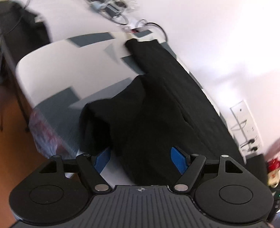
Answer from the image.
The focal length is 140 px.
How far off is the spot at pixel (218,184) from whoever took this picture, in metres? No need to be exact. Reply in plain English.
From the viewpoint of this photo, the spot at pixel (218,184) is 0.06 metres away.
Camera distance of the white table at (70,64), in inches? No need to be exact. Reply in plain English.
The depth of the white table at (70,64) is 7 inches.
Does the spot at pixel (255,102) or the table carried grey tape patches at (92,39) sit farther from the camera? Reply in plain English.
In this photo, of the spot at pixel (255,102) and the table carried grey tape patches at (92,39), the more distant one is the spot at pixel (255,102).
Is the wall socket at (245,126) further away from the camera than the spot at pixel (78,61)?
yes
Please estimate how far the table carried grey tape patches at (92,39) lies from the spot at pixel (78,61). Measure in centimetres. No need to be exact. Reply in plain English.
A string stretched from the table carried grey tape patches at (92,39) to the spot at pixel (78,61) would measure 8 centimetres.
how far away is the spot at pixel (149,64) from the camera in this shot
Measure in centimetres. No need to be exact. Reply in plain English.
Looking through the camera, the spot at pixel (149,64) is about 34 centimetres away.
